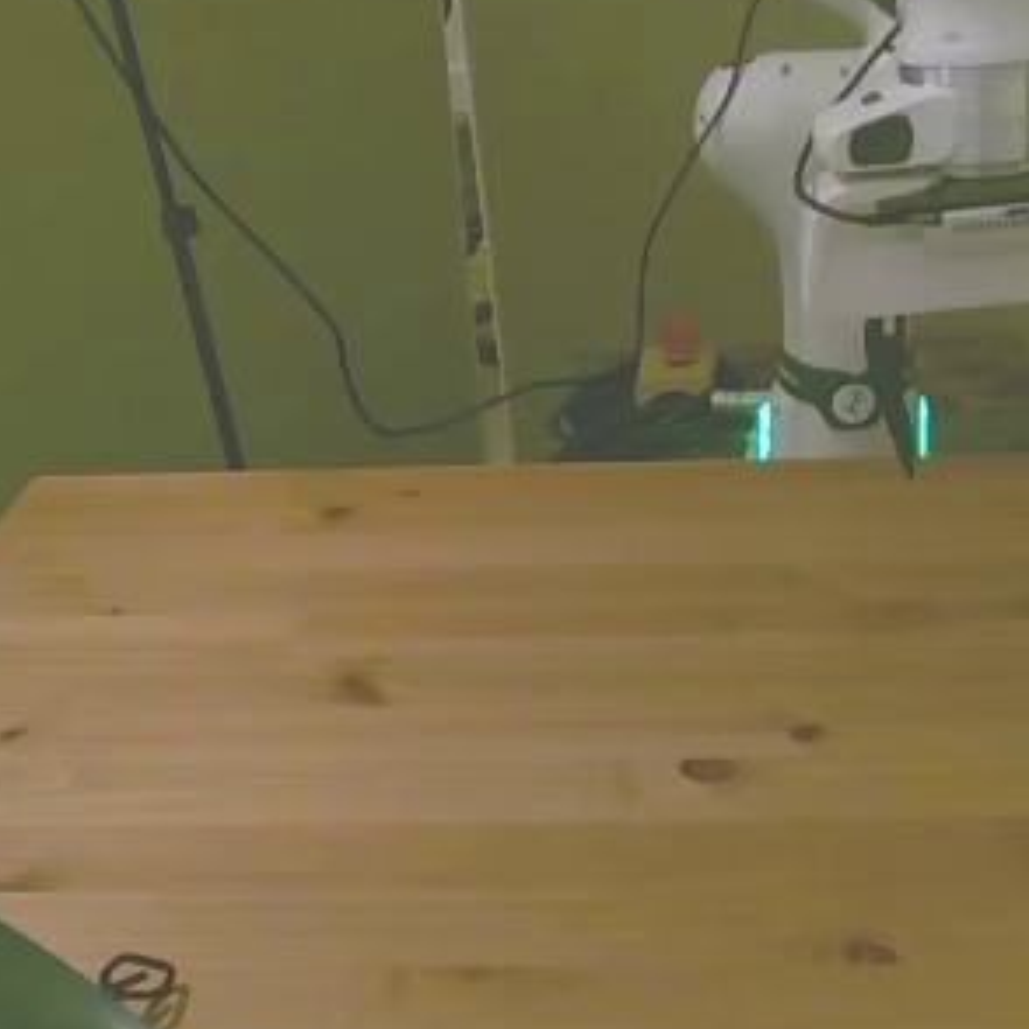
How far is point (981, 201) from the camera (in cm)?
67.3
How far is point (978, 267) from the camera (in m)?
0.701
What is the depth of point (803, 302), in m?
0.711
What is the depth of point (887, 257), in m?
0.699
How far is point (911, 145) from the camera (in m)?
0.656
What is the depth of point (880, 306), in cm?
71.1
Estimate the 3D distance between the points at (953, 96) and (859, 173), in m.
0.056
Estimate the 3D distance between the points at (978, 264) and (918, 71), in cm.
10.1
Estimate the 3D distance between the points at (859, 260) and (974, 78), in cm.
10.5
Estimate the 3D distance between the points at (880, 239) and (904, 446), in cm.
11.9
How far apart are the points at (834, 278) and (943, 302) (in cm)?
5.9
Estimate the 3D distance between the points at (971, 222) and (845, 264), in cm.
6.6
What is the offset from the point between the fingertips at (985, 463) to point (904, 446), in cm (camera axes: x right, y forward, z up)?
-4.9, -1.6, 0.9
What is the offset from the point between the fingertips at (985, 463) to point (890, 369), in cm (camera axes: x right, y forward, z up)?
-6.0, -3.7, 4.8
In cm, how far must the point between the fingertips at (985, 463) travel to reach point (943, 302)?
10.7
